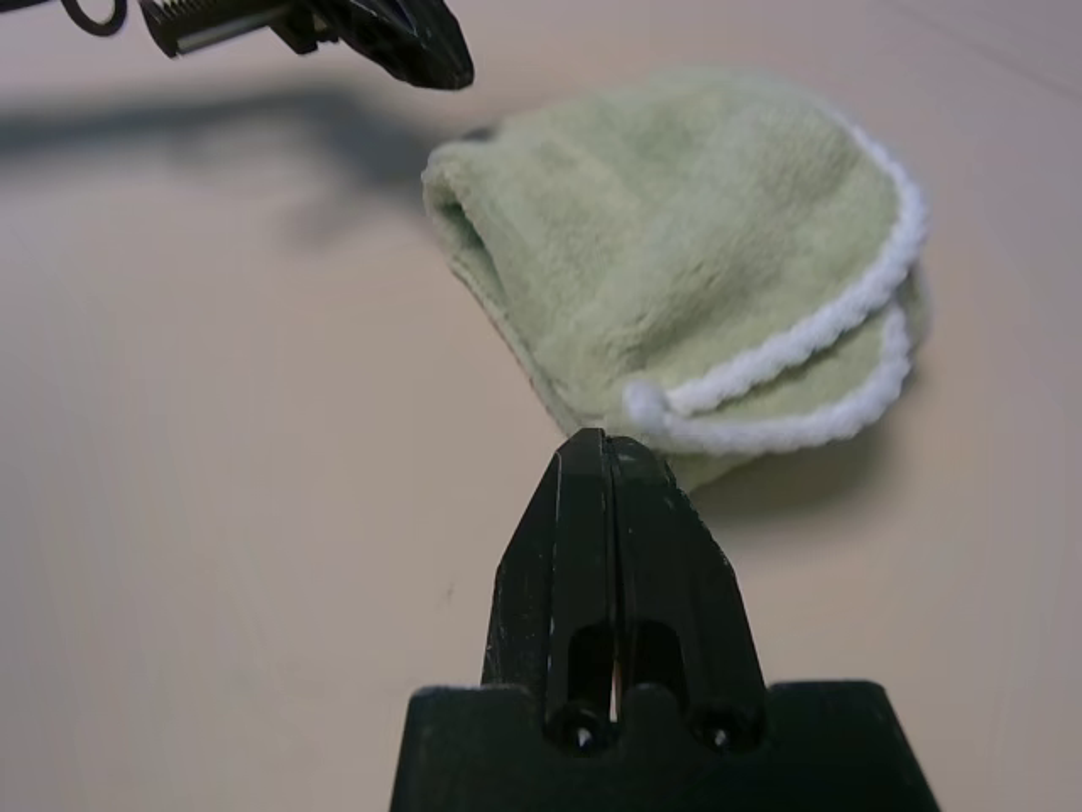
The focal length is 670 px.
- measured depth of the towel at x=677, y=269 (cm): 18.7
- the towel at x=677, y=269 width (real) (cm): 13.0
